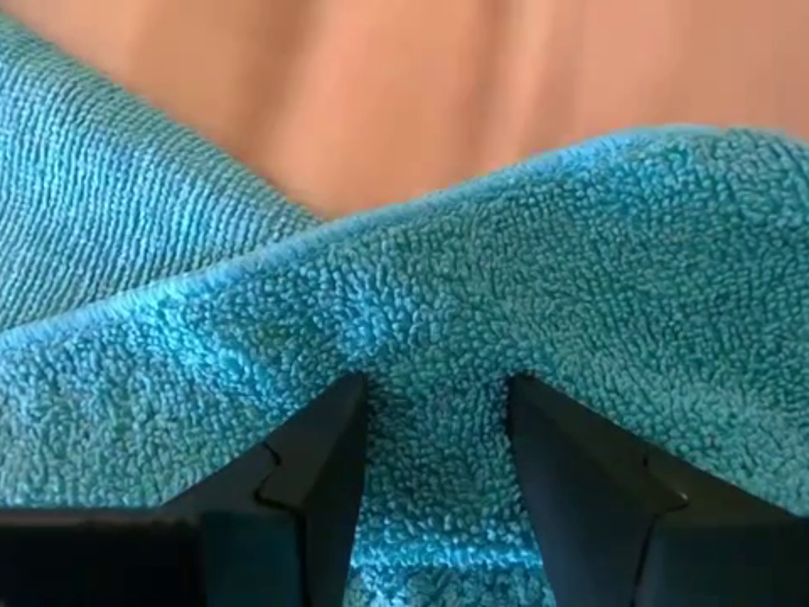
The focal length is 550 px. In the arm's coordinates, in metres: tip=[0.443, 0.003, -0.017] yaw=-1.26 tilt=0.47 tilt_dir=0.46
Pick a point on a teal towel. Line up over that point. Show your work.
Teal towel: at (435, 365)
Going straight down, the gripper lands at: (449, 403)
Gap right in the image ≈ -0.002 m
Gap up in the image ≈ 0.007 m
Image right, in the arm's axes = (cos(yaw), sin(yaw)) = (cos(-1.26), sin(-1.26)) = (0.306, -0.952)
Image up, in the arm's axes = (-sin(yaw), cos(yaw)) = (0.952, 0.306)
Move = gap right × image right + gap up × image up = -0.002 × (0.306, -0.952) + 0.007 × (0.952, 0.306) = (0.006, 0.004) m
Goal = tip + move = (0.443, 0.003) + (0.006, 0.004) = (0.449, 0.007) m
Length of the move = √(0.006² + 0.004²) = 0.007 m
Already lined up (within 0.02 m)? 0.007 < 0.02, so yes
